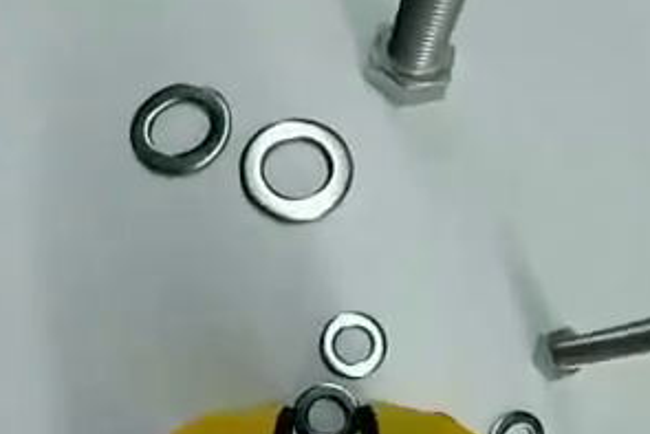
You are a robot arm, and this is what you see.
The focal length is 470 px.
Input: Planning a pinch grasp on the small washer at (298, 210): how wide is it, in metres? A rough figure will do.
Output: around 0.04 m
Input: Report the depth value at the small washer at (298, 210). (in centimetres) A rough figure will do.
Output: around 15 cm
